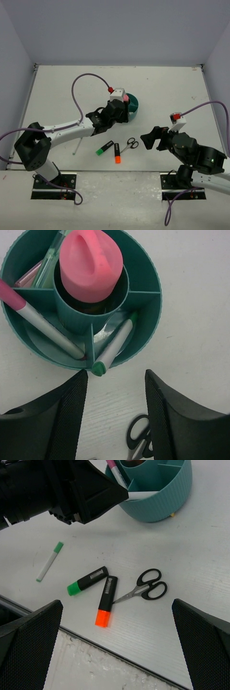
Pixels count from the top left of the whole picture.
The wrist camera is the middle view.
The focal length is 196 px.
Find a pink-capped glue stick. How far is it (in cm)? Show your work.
Pixel: (92, 262)
Opposite edges: (59, 266), (122, 266)
Apparent size = 122 − 59 = 63 px
Actual size ≈ 4.1 cm
Distance from the camera = focal length × actual size / apparent size = 196 × 4.1 / 63 = 12.8 cm
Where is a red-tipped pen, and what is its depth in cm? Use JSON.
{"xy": [36, 318], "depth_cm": 17.2}
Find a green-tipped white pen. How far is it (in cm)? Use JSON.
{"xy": [114, 343], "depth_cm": 18.5}
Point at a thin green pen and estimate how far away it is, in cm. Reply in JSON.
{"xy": [49, 258], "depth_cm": 17.7}
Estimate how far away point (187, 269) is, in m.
0.327
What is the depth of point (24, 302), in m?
0.163
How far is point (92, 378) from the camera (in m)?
0.267
